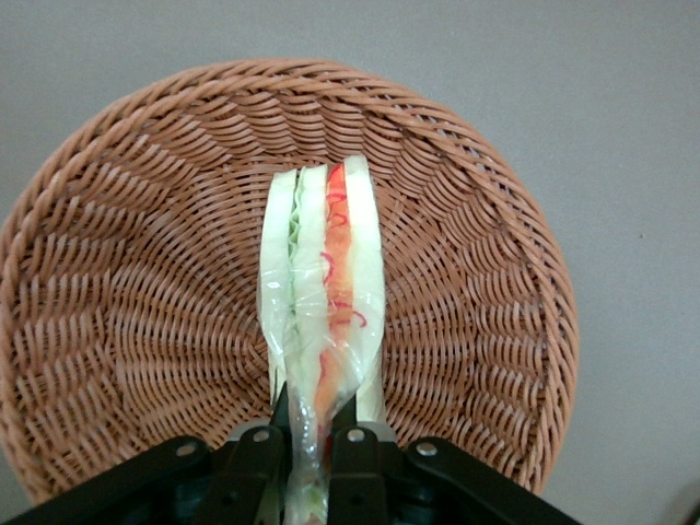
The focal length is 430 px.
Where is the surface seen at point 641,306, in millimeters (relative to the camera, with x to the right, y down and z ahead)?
(180, 24, 263)

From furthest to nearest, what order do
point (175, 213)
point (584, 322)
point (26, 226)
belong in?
point (584, 322), point (175, 213), point (26, 226)

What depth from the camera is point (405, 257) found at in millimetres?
240

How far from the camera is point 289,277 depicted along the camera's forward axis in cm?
16.5

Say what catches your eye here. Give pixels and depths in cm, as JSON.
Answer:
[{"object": "sandwich", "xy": [324, 263], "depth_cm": 16.6}, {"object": "basket", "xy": [131, 307], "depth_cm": 24.7}]

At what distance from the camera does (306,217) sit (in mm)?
179

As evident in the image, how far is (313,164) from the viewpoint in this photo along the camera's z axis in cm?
23.8

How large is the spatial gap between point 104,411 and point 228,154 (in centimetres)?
16.7

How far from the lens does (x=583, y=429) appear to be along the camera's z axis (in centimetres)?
27.3

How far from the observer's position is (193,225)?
240 mm

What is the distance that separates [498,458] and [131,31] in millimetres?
312

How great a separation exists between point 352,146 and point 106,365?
193mm

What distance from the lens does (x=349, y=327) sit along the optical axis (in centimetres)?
15.2

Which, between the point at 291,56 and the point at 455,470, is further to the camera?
the point at 291,56

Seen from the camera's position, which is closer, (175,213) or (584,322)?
(175,213)

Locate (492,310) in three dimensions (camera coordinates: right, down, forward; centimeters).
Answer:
(7.7, 2.3, 23.4)

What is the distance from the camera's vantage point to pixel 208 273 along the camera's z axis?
24.6 cm

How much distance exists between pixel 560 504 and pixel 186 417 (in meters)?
0.249
